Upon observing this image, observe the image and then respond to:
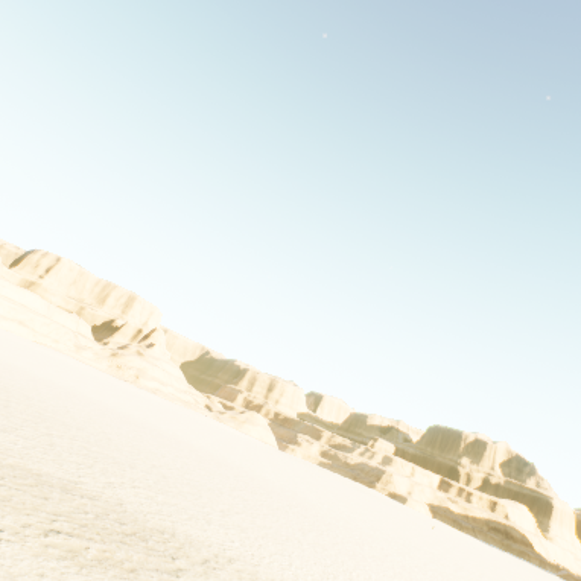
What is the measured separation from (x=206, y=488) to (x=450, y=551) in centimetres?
2820

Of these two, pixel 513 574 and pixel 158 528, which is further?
pixel 513 574

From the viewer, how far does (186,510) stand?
11872mm

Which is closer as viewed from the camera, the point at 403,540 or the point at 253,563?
the point at 253,563

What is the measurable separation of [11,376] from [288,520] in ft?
50.1

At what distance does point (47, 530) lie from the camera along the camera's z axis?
6.99 meters

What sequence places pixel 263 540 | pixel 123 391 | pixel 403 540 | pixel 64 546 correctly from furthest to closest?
1. pixel 123 391
2. pixel 403 540
3. pixel 263 540
4. pixel 64 546

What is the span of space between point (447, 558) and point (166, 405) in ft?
183

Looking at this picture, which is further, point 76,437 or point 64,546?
point 76,437

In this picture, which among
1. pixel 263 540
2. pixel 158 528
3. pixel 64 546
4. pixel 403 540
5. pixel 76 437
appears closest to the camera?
pixel 64 546

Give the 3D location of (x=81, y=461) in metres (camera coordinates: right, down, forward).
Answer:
(-5.05, 4.16, 12.17)

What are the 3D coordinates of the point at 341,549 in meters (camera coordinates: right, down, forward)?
(1.70, 8.40, 15.87)

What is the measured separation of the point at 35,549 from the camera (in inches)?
244

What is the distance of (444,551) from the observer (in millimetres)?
33737

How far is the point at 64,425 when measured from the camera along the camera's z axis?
54.1 ft

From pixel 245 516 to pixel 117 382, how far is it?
66152 millimetres

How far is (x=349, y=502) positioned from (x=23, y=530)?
3744 cm

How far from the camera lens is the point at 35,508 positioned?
25.0 feet

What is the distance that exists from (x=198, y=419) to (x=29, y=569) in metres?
76.6

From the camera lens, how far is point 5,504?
23.9ft

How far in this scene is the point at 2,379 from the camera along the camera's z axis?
21167 mm

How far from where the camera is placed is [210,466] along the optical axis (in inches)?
906

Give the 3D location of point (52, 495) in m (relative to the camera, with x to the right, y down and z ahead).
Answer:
(-4.06, 3.51, 8.62)
